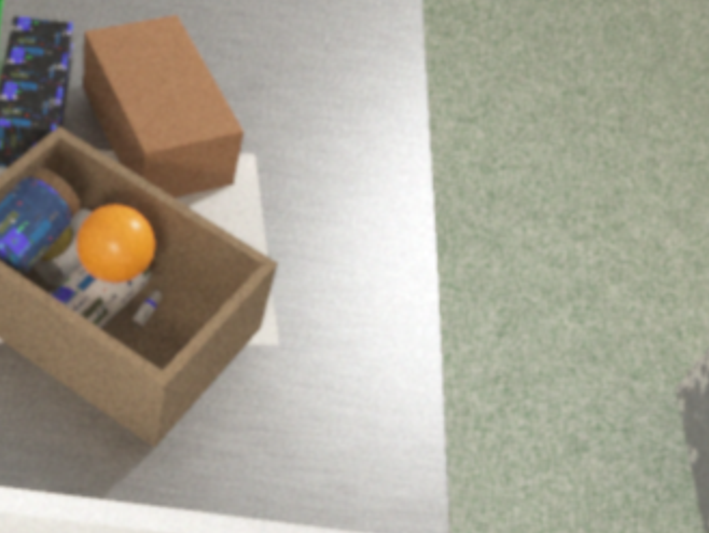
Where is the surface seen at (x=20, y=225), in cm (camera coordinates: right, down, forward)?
(-34.1, -4.3, 113.8)

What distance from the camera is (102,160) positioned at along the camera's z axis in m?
1.242

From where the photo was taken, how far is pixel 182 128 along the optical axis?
1335mm

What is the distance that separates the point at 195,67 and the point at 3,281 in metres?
0.414

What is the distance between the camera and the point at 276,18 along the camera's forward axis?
64.66 inches

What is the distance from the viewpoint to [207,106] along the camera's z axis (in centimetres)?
136.6

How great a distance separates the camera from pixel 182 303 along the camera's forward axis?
128.9 centimetres

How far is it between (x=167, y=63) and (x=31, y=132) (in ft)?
0.635

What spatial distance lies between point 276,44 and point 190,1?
144 millimetres

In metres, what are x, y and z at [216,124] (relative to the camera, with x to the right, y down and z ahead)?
(-0.164, -0.170, 1.351)

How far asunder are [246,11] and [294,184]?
0.333 meters

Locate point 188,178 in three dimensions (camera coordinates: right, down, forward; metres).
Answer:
(-0.200, -0.108, 1.370)

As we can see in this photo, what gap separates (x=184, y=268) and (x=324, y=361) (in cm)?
19.0

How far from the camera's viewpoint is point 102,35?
4.616ft

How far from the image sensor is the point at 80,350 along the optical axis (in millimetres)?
1125

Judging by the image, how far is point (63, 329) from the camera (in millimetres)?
1117

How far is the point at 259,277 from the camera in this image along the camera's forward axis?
3.893 feet
